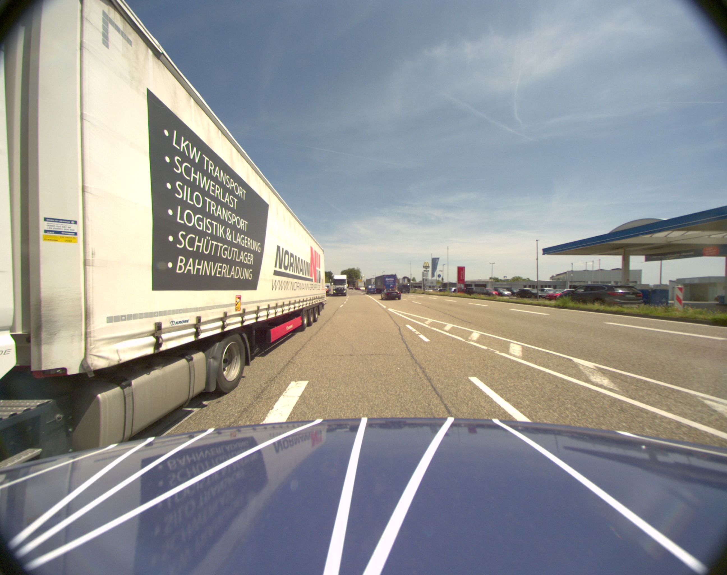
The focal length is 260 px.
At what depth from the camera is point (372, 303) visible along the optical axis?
24.1 metres

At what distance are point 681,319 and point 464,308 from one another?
29.1ft

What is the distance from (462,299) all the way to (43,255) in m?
26.9

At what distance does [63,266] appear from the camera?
1.81 metres

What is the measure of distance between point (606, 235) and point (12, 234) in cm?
2766

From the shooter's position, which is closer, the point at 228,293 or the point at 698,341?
the point at 228,293

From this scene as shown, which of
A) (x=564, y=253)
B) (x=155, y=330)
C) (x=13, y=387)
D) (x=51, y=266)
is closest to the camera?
(x=13, y=387)

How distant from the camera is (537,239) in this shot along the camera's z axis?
34484 mm

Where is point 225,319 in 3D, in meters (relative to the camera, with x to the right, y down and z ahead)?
(-2.09, 0.44, 3.82)

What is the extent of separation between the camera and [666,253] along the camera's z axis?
65.9 feet

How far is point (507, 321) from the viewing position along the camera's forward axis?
1078 cm

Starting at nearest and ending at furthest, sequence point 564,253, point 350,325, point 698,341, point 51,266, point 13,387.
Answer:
1. point 13,387
2. point 51,266
3. point 698,341
4. point 350,325
5. point 564,253

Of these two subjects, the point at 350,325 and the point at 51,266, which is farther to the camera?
the point at 350,325

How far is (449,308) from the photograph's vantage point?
16869 millimetres

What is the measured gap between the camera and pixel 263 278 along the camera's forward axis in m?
5.11

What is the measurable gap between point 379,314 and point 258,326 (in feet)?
33.7

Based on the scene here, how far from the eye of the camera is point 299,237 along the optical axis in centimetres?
856

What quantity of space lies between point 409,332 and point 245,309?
5.94 m

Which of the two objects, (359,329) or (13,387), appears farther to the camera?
(359,329)

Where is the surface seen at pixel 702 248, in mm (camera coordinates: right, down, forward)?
(23609, -2929, 17836)

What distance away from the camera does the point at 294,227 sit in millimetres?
8122

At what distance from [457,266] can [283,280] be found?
3389 centimetres

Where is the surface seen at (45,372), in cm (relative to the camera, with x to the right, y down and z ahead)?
(-216, 56, 173)
